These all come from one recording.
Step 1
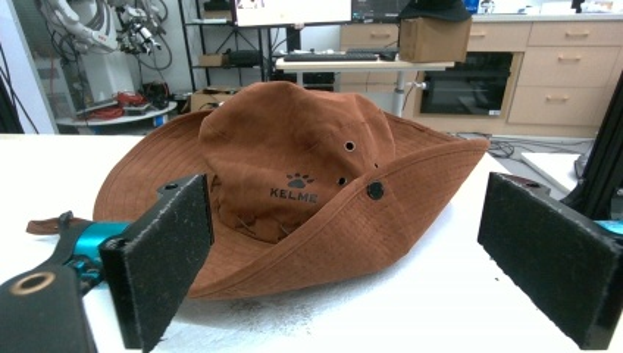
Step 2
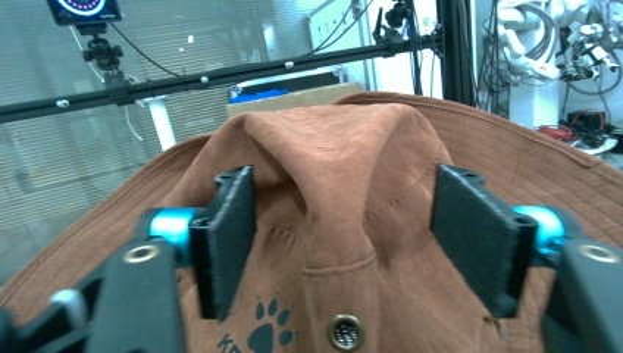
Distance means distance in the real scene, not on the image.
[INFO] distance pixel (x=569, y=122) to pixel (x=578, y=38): 25.4 inches
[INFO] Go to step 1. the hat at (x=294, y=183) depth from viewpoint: 9.0 inches
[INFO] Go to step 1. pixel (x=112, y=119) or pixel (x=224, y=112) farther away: pixel (x=112, y=119)
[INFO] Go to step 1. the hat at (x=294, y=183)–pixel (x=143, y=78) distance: 144.7 inches
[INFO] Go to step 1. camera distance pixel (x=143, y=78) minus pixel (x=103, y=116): 26.2 inches
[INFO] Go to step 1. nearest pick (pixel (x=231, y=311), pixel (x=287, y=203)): pixel (x=231, y=311)
